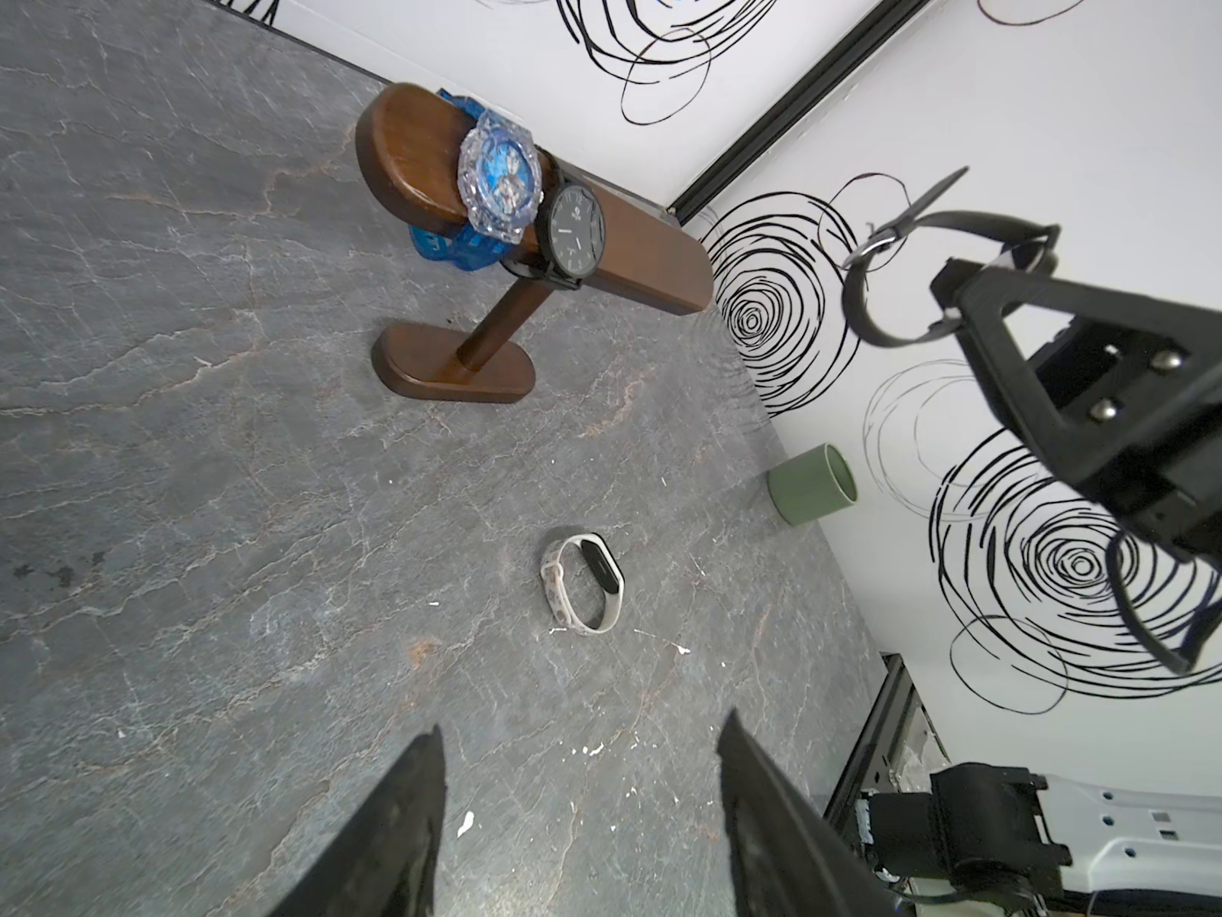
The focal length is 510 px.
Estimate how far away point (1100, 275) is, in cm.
57.4
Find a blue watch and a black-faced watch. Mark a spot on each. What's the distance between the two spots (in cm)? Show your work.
Blue watch: pixel (498, 177), depth ≈ 20.7 cm
Black-faced watch: pixel (570, 231), depth ≈ 24.6 cm
Offset across the image ≈ 2.9 cm
Depth offset = 24.6 - 20.7 = 3.9 cm
Total distance = √(offset across the image² + depth offset²) = √(2.9² + 3.9²) = 4.9 cm
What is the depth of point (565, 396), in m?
0.45
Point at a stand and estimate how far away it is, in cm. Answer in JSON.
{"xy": [643, 257], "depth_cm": 30.1}
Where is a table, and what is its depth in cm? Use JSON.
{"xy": [89, 399], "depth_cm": 22.2}
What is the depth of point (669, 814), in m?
0.35
